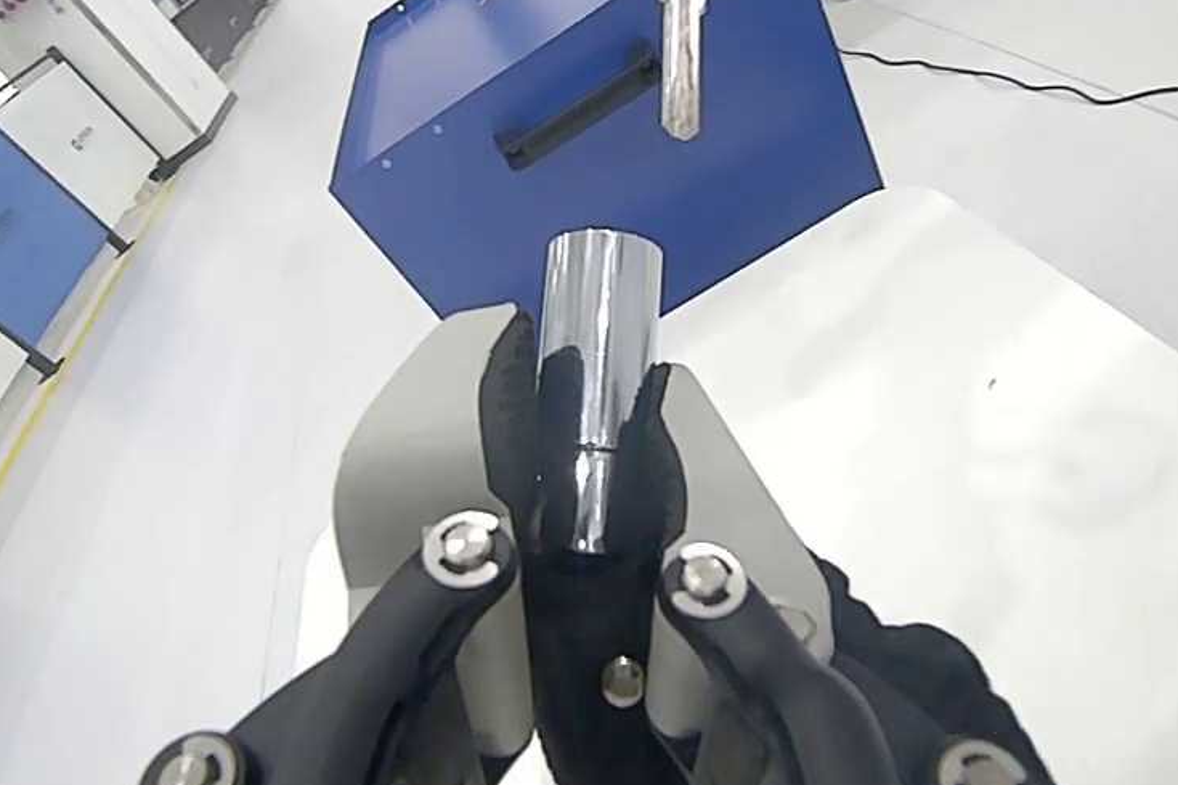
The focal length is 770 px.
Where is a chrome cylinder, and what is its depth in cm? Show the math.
Position in the image: (597, 328)
Endpoints: (579, 551), (607, 229)
Size in pixels = √((607 − 579)² + (551 − 229)²) = 323 px
Physical size ≈ 4.8 cm
Depth = focal length × physical size ÷ size in pixels = 770 × 4.8 ÷ 323 = 11.4 cm
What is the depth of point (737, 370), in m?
0.554
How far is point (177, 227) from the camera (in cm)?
461.5
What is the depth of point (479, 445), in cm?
9.5
